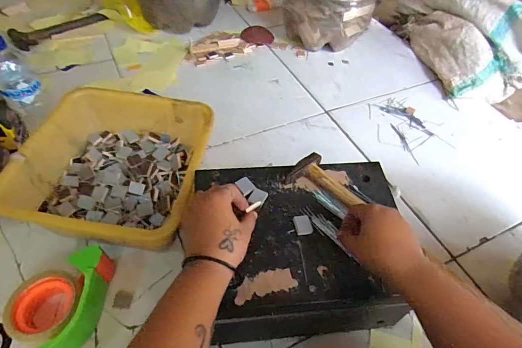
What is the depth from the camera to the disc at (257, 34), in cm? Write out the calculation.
Opposite edges: (241, 31), (274, 39)
Real span parallel to the image plane ≈ 9.6 cm
Span in the image = √((274 − 241)² + (39 − 31)²) = 34 px
Focal length ≈ 350 px
Depth = focal length × real span ÷ span in the image = 350 × 9.6 ÷ 34 = 98.8 cm
